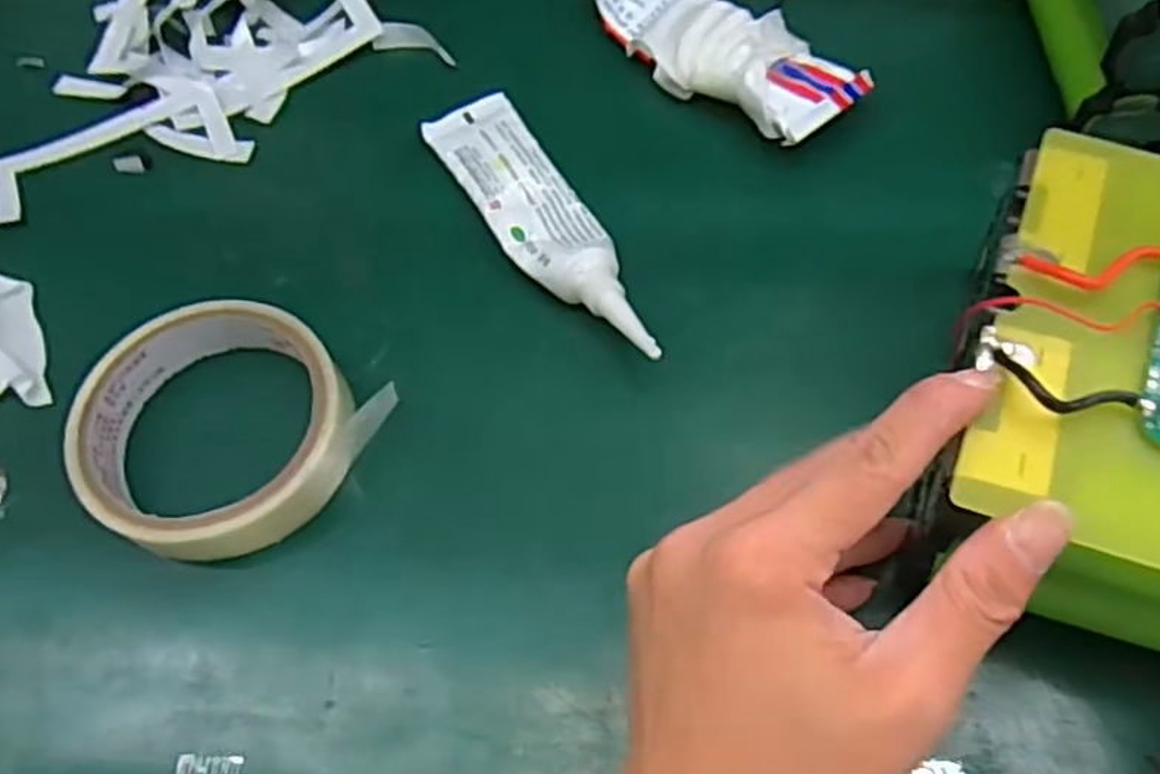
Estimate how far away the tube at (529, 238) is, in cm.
34.8
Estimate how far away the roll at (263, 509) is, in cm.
31.6
